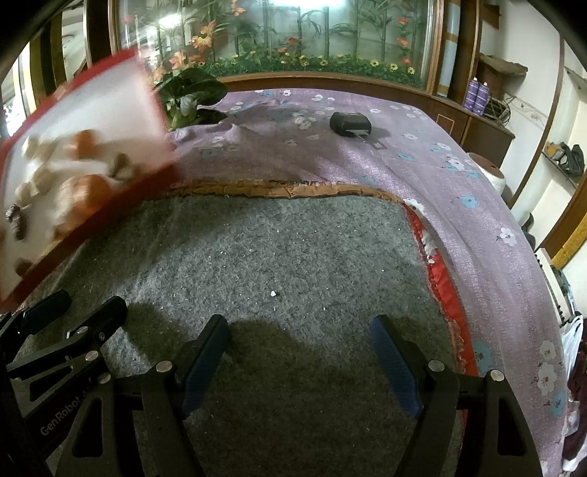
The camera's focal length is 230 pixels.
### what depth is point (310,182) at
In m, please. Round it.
0.19 metres

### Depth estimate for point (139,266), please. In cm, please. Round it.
14 centimetres

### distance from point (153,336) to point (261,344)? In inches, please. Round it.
3 inches

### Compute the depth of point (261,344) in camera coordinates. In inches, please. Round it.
4 inches

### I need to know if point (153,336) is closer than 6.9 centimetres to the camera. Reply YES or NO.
NO

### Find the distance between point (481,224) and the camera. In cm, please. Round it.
17 centimetres

